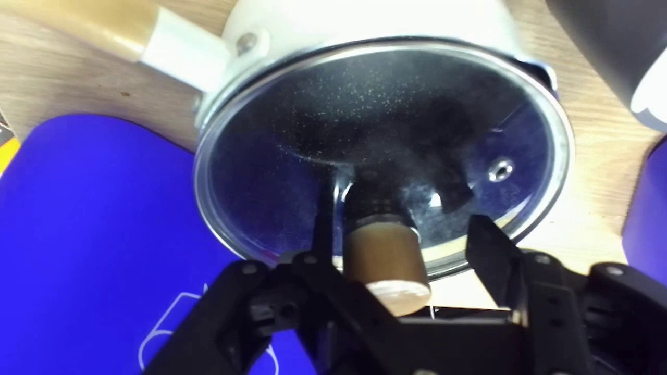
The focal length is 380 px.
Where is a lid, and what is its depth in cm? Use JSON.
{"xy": [418, 113], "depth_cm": 14.1}
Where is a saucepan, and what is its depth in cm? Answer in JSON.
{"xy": [424, 144], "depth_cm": 15.1}
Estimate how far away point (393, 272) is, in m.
0.152
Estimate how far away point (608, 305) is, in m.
0.111
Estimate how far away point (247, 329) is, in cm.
10.8
